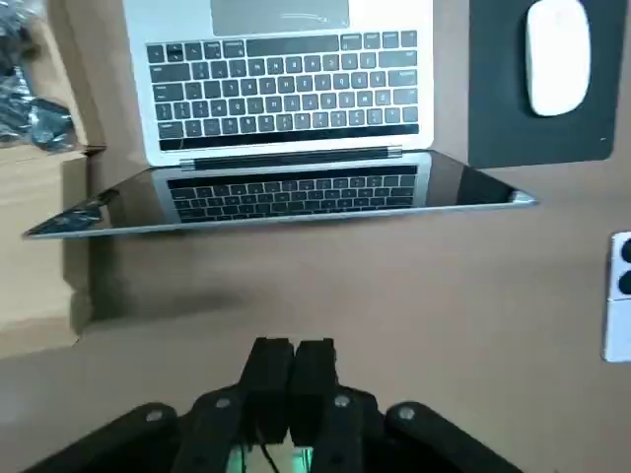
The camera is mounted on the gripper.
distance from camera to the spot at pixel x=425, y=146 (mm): 410
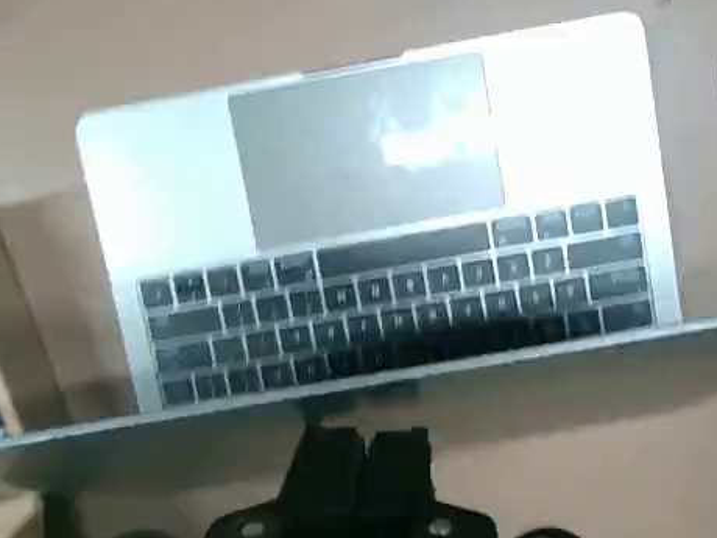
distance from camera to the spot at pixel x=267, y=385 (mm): 343
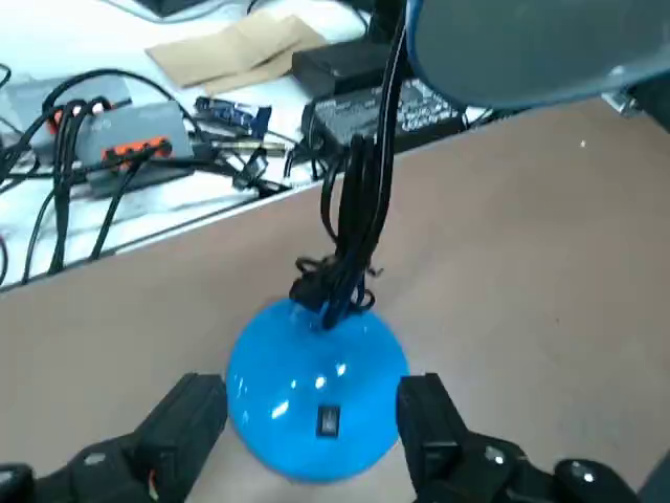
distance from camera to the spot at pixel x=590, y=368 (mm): 367
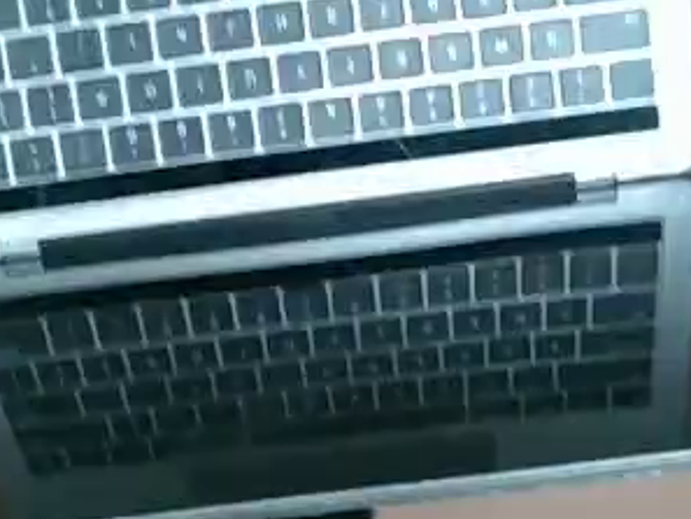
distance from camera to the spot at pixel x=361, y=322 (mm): 250
